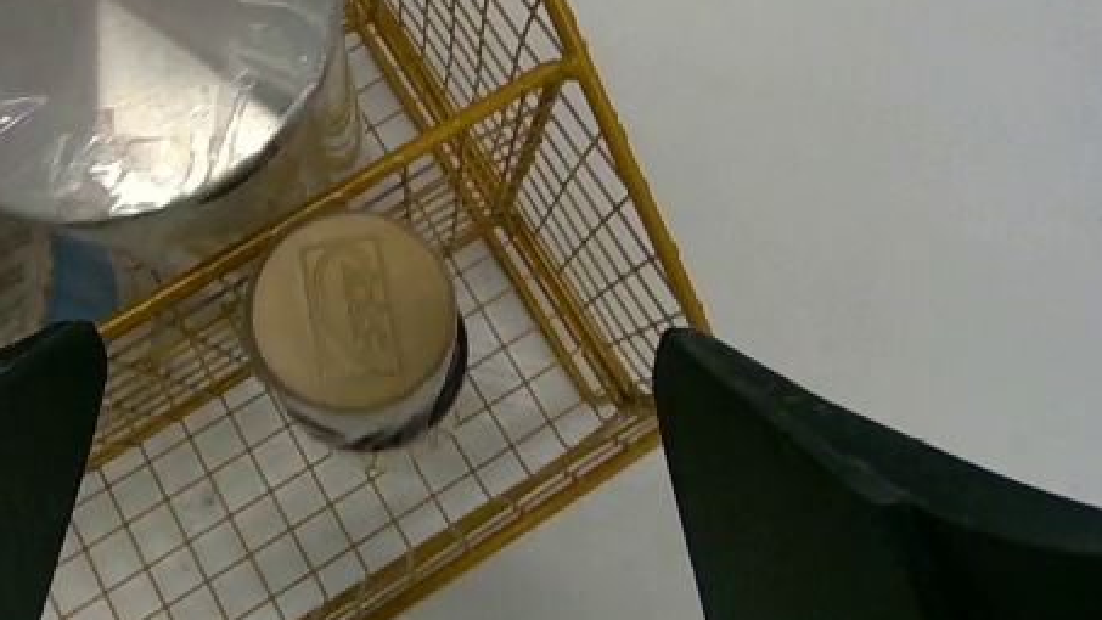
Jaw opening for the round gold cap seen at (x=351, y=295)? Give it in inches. 1.1 inches
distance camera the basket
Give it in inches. 11.8 inches
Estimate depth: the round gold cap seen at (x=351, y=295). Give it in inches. 5.0 inches
